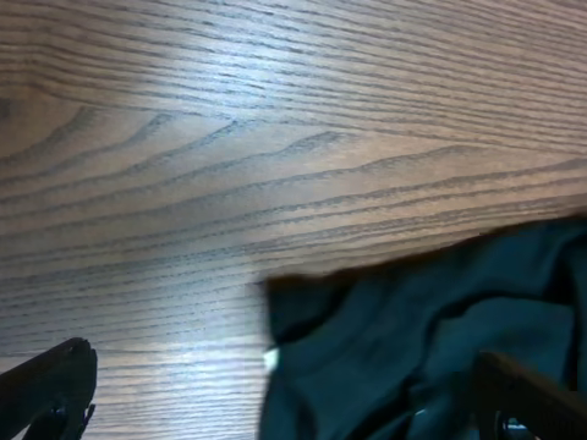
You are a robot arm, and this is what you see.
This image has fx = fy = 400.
Work out how far the spot at (398, 199) is from the camera's viewpoint. Measure in inches. Digits only. 9.2
Depth estimate for the spot at (565, 168), please. Measure in inches. Digits only. 10.5
Which is nearer to us in this shot, the spot at (138, 21) or the spot at (374, 170)? spot at (138, 21)
So how far away from us is the spot at (505, 56) in this picture (inches)? Digits only. 8.9
